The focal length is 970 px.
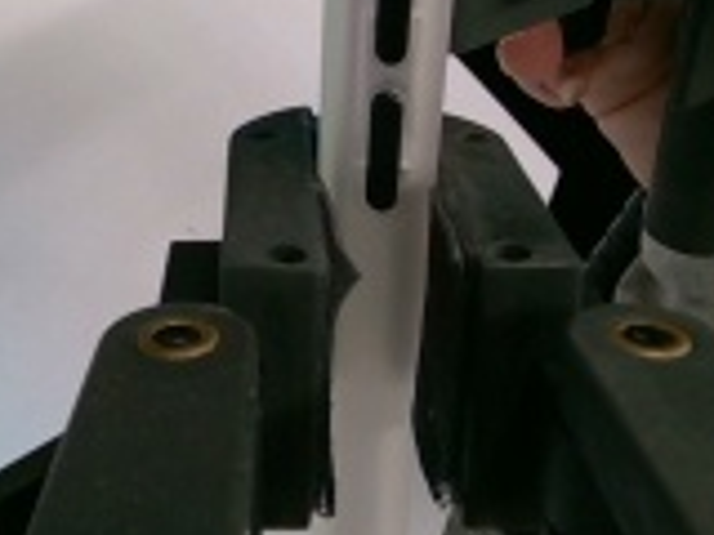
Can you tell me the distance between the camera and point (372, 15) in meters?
0.090

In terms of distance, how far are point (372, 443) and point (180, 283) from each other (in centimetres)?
3.0

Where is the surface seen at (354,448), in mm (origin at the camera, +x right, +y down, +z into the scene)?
(0, 20, 109)

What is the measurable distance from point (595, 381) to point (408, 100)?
0.035m

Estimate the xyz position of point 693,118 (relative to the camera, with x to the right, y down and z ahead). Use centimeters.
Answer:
(7.4, -3.3, 21.6)

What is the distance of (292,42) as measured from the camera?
41.9 cm

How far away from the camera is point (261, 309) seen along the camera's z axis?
0.083 meters

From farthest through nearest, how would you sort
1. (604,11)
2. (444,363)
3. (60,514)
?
(604,11)
(444,363)
(60,514)

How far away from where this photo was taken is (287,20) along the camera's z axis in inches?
16.90

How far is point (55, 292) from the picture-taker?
0.246 m

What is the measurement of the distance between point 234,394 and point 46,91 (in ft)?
0.784

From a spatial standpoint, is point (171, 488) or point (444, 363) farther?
point (444, 363)

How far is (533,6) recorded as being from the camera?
144mm

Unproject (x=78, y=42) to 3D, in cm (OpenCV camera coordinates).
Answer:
(-9.2, -7.4, 30.7)

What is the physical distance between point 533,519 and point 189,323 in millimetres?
36

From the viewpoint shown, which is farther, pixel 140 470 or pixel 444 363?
pixel 444 363

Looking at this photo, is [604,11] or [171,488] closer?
[171,488]

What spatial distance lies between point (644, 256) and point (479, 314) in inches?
7.49

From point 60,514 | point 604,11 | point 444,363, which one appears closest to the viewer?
point 60,514

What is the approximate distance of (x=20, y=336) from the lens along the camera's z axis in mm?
230

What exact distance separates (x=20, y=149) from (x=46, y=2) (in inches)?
2.76

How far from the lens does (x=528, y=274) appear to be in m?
0.082

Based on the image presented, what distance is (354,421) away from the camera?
0.352ft
